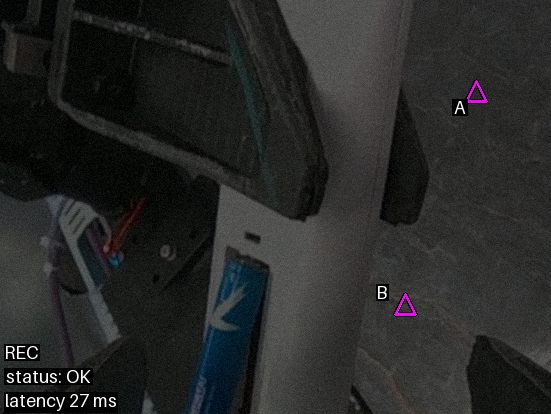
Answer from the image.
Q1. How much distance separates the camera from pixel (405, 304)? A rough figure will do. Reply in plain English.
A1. Pixel (405, 304) sits 34 centimetres from the camera.

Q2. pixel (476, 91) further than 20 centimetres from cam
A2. Yes.

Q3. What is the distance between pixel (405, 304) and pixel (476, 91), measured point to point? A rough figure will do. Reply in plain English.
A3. As the crow flies, pixel (405, 304) to pixel (476, 91) is 11 centimetres.

